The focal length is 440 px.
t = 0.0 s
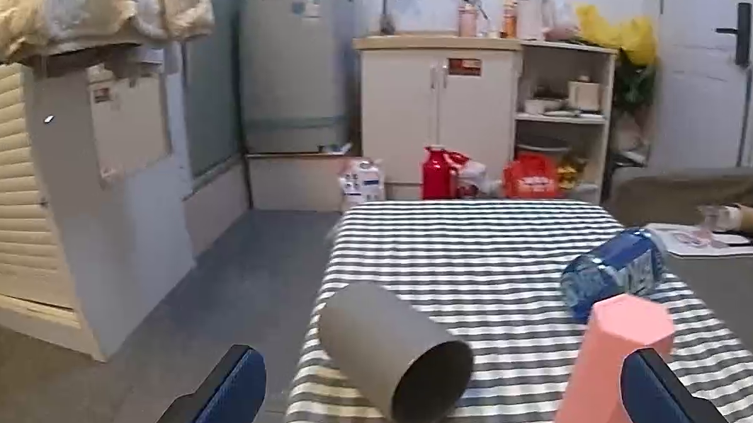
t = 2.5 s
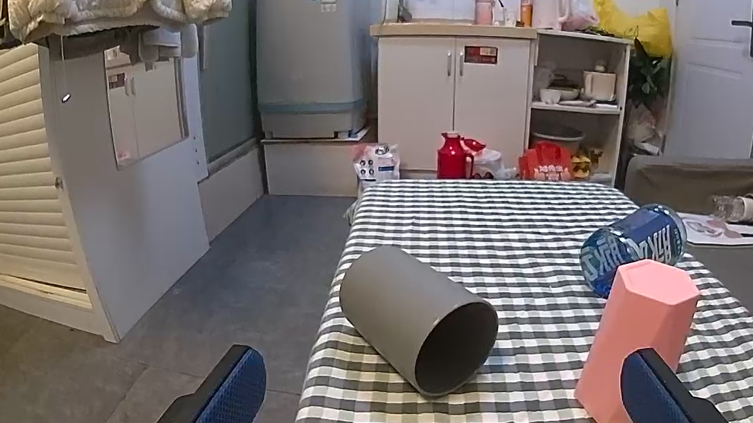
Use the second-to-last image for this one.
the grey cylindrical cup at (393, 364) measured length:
11.7 centimeters
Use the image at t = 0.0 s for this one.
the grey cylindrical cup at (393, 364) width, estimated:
6.7 centimeters
